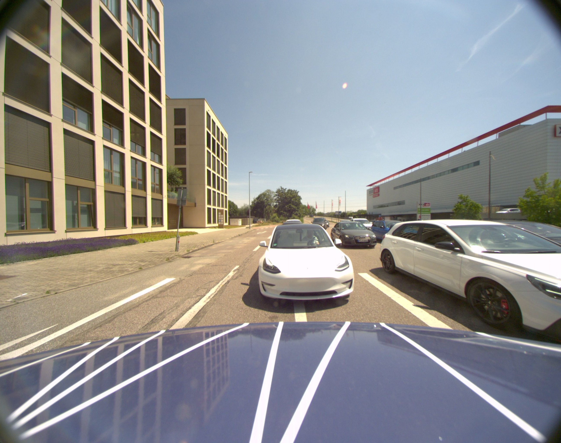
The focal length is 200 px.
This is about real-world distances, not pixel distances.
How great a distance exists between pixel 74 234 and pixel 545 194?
4960cm

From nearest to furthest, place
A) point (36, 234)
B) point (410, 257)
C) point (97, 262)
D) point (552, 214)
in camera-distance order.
1. point (410, 257)
2. point (97, 262)
3. point (36, 234)
4. point (552, 214)

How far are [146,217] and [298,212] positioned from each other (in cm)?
6071

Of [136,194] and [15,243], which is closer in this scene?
[15,243]

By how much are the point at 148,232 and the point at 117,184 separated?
5.41m

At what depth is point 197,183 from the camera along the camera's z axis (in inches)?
1379

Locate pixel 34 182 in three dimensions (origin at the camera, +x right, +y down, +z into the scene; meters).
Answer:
(-13.96, -2.36, 11.12)

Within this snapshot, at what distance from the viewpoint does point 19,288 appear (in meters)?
5.28

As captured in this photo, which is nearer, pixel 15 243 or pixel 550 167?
pixel 15 243

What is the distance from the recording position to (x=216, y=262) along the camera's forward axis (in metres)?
8.52

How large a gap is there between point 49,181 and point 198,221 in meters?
23.5

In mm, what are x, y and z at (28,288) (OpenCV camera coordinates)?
(-6862, 1755, 5349)

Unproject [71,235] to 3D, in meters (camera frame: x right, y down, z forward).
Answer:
(-13.75, 0.79, 12.92)

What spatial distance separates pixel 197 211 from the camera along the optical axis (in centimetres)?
3517

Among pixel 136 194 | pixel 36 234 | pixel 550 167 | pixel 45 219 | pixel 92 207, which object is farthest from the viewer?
pixel 550 167

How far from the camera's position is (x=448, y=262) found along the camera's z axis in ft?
11.0

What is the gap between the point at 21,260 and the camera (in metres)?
7.45

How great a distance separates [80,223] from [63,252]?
6607 millimetres

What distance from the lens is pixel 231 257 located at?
9376mm

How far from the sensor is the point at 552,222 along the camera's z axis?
82.0 ft

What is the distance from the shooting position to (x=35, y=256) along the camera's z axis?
789 centimetres

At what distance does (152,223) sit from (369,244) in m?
21.7

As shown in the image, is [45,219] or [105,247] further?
[45,219]
